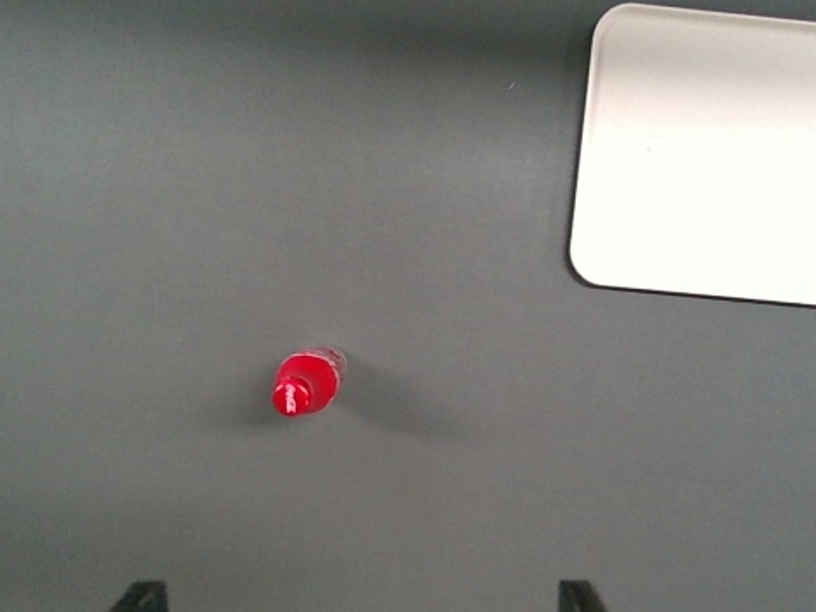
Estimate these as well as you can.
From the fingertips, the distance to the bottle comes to 39.4 centimetres.
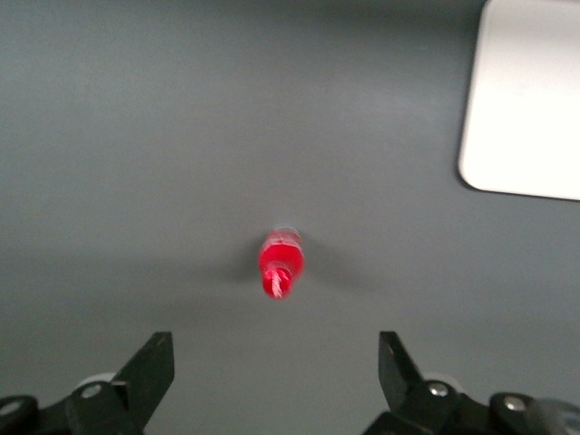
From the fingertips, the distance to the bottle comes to 23.6 centimetres.
